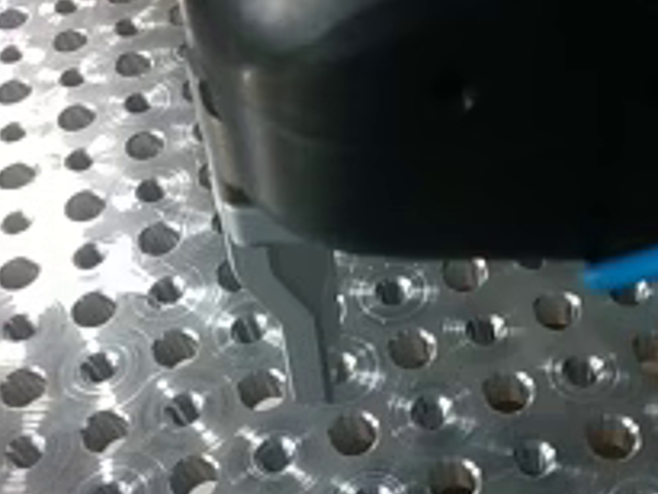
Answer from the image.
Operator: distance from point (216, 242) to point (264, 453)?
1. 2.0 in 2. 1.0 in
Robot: 1. 2.0 in
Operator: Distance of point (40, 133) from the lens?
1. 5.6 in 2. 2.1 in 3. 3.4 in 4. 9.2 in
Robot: 4. 9.2 in
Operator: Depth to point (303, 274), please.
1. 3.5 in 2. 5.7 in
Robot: 2. 5.7 in
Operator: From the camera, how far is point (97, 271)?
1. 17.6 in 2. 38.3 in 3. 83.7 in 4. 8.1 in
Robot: 4. 8.1 in
